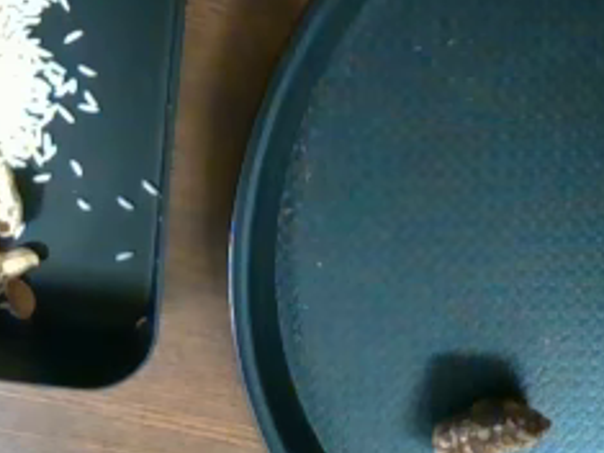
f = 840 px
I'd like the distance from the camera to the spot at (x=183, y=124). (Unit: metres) Approximately 0.31m.
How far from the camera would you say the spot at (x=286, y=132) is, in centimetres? Approximately 30cm.
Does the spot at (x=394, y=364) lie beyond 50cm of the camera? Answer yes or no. No.
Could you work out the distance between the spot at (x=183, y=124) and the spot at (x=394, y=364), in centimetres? Approximately 12cm.
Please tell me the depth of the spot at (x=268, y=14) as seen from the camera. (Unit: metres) Approximately 0.30m.
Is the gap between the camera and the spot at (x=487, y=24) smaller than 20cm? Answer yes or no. No.
